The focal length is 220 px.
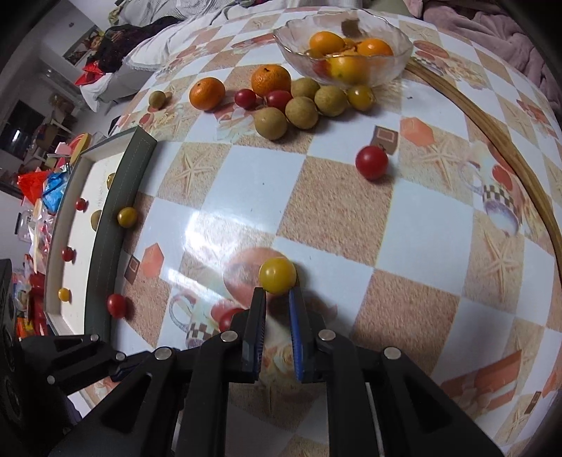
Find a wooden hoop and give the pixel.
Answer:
(520, 165)

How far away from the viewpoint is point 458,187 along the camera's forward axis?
0.110 meters

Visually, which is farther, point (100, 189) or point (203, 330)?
point (100, 189)

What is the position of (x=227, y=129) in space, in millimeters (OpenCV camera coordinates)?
(-45, -102, 178)

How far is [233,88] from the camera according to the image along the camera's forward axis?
195mm

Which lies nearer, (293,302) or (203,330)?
(293,302)

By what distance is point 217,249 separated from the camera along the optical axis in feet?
0.496

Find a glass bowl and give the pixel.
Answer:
[400,59]

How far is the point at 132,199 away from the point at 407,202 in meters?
0.255

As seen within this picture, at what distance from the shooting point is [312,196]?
0.459ft

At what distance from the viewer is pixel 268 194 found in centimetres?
14.9

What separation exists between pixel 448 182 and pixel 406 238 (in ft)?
0.191

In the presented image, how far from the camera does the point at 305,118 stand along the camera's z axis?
139 mm

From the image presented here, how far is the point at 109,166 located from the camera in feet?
0.770

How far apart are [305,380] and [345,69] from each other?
0.189 meters

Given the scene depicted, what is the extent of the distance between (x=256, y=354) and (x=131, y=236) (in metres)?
0.187

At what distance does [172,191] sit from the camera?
179 mm

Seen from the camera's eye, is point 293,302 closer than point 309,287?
Yes

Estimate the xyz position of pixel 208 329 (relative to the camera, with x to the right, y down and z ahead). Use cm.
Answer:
(-4.8, 6.4, 14.0)
